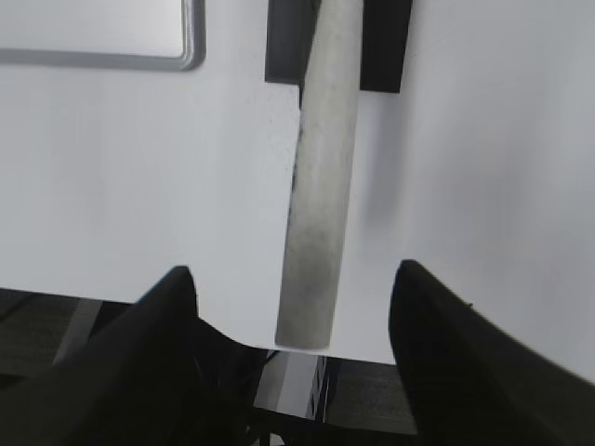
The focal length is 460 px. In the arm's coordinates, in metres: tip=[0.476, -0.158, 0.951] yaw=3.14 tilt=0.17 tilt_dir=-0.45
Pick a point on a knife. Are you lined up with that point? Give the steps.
Knife: at (316, 214)
Spot straight below the gripper: (304, 262)
Error right in the picture ≈ 0.003 m
Error up in the picture ≈ 0.015 m
Picture right, in the arm's axes = (cos(yaw), sin(yaw)) = (cos(3.14), sin(3.14)) = (-1.000, 0.002)
Picture up, in the arm's axes = (-sin(yaw), cos(yaw)) = (-0.002, -1.000)
Move = error right × picture right + error up × picture up = 0.003 × (-1.000, 0.002) + 0.015 × (-0.002, -1.000) = (-0.003, -0.015) m
Goal = tip + move = (0.476, -0.158) + (-0.003, -0.015) = (0.473, -0.173) m
Distance to move = √((-0.003)² + (-0.015)²) = 0.015 m
Lined up (within 0.02 m)? 0.015 < 0.02, so yes
